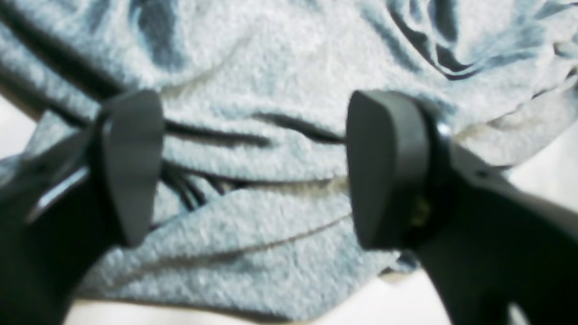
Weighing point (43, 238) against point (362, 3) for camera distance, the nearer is point (43, 238).
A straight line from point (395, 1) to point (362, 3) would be 3.1 cm long.
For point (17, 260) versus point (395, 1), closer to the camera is point (17, 260).
